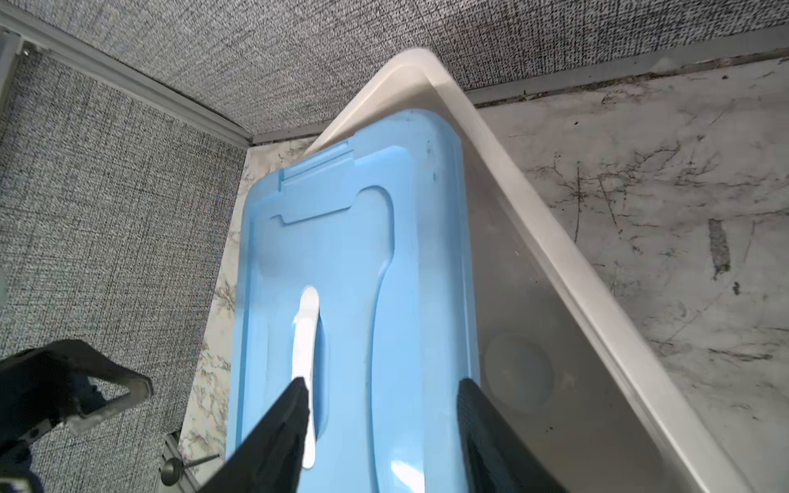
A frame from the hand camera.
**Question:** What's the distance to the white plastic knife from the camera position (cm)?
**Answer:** 21.0

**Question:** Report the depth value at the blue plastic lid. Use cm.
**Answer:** 18.7

